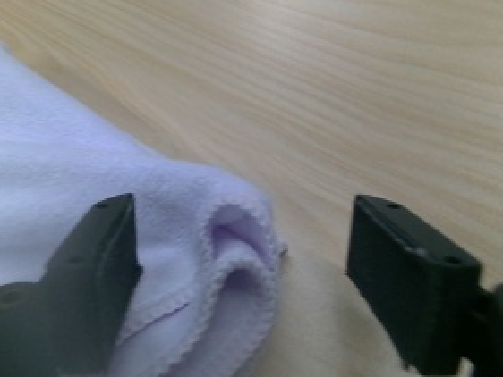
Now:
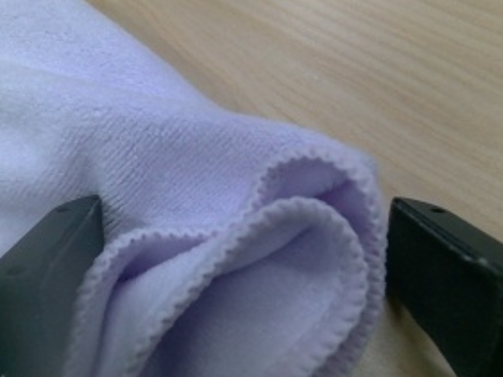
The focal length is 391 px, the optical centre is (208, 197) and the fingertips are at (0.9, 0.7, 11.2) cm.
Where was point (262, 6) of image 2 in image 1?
[195, 63]
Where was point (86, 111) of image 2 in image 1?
[46, 167]
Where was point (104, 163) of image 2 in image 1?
[62, 208]
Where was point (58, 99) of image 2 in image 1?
[22, 164]
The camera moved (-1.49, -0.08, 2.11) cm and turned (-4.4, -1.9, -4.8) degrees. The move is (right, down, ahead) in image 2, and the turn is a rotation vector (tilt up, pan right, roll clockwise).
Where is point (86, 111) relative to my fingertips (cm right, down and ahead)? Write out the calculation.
Same point in image 1: (46, 167)
Lens distortion: small, but the point shifts too little to triangulate reliably
Depth ≈ 10.0 cm
Right of the camera = (x - centre x) · depth / focal length = (86 - 208) · 10.0 / 391 = -3.1 cm
Down from the camera = (y - centre y) · depth / focal length = (111 - 197) · 10.0 / 391 = -2.2 cm
From the fingertips = (right, down, depth) - fingertips = (-3.1, -2.2, 10.0) - (0.9, 0.7, 11.2) = (-4.0, -2.9, -1.2) cm
Between the fingers? no
